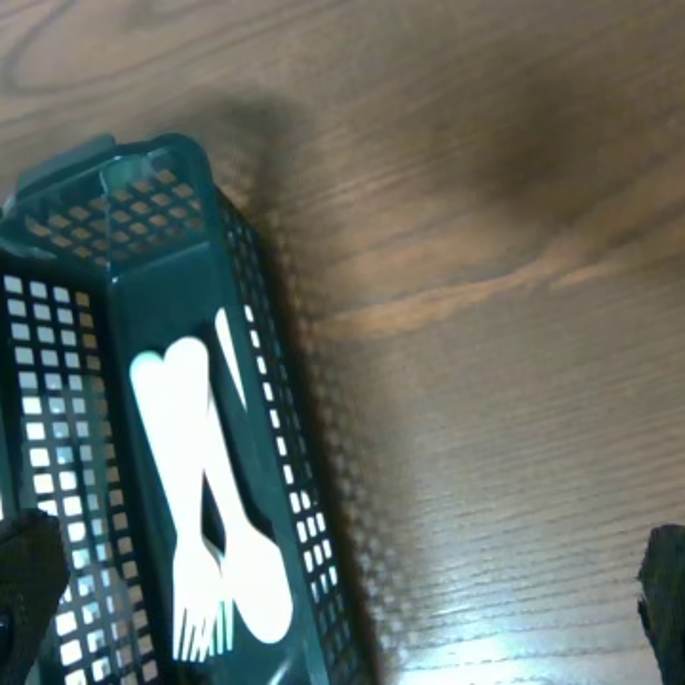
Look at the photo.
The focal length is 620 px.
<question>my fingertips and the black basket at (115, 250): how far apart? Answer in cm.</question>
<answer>Something like 27.8 cm.</answer>
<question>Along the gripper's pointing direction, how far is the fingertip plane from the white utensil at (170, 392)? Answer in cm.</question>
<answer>21.1 cm along the approach axis.</answer>
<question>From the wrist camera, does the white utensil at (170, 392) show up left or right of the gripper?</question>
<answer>Easy: left.</answer>
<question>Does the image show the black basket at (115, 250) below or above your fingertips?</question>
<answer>The black basket at (115, 250) appears above the fingertips in the image.</answer>
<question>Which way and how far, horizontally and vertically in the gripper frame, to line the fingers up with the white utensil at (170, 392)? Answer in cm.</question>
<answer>Go 9.5 cm to the left and 8.9 cm down.</answer>
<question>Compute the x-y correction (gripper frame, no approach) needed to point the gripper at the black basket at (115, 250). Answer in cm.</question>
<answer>The in-plane displacement from the gripper axis to the black basket at (115, 250) amounts to 12.6 cm to the left and 2.2 cm down.</answer>
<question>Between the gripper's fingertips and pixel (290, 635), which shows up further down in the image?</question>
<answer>Pixel (290, 635) is further down in the image.</answer>
